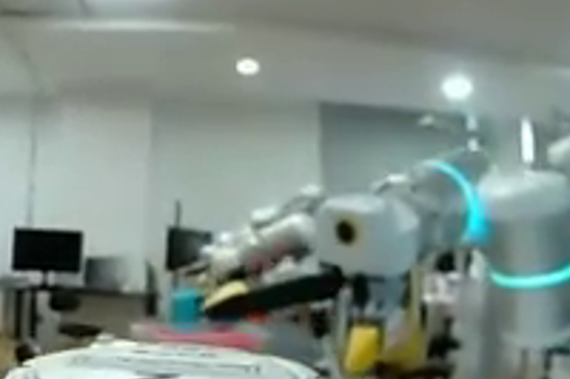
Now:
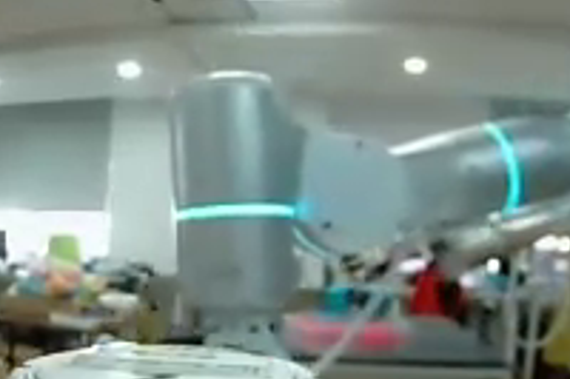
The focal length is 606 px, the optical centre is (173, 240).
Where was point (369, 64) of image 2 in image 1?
[202, 64]
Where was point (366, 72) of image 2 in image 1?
[198, 72]
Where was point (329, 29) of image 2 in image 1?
[164, 27]
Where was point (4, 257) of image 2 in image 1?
out of view
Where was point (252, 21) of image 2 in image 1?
[85, 15]
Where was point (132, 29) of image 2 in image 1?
out of view
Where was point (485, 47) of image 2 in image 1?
[323, 51]
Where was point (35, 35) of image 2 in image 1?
out of view
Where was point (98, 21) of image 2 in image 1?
out of view
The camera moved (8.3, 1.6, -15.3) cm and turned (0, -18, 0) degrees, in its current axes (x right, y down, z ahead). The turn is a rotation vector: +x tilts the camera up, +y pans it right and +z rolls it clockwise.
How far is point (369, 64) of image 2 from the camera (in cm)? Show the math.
Match in image 1: (202, 64)
Lens distortion: too large to triangulate
Depth by eye ≈ 436.4 cm
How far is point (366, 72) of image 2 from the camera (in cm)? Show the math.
Match in image 1: (198, 72)
Lens distortion: too large to triangulate
Depth by eye ≈ 454.9 cm
